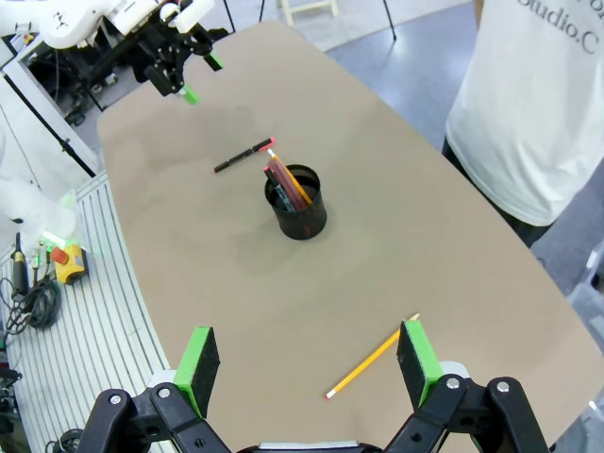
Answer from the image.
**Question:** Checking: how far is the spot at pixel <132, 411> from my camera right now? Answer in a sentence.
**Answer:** The camera is 91 millimeters from the spot at pixel <132, 411>.

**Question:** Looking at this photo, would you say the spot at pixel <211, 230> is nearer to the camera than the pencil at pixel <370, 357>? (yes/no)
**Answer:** No.

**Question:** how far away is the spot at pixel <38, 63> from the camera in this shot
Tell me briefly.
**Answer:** 2468 millimeters or so.

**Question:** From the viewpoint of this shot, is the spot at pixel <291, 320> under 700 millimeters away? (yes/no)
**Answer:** Yes.

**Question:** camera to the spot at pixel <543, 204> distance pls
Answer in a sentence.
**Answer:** It's about 589 millimeters away.

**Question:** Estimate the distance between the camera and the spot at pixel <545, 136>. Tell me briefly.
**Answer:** Close to 473 millimeters.

